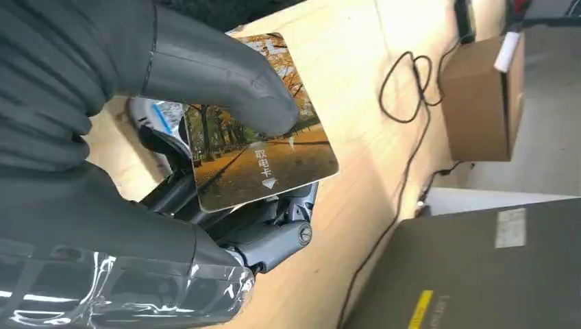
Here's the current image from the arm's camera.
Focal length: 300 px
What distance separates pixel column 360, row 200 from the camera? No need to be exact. 0.45 meters
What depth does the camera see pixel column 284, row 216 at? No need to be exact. 0.13 meters
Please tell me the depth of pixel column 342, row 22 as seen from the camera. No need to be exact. 0.40 meters
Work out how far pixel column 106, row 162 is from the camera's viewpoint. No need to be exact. 0.22 meters
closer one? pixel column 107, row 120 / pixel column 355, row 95 Pixel column 107, row 120
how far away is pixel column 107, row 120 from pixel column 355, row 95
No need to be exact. 0.32 meters
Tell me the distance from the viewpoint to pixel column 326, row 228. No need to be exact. 0.39 meters
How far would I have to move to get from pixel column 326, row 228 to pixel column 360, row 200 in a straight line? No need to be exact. 0.09 meters
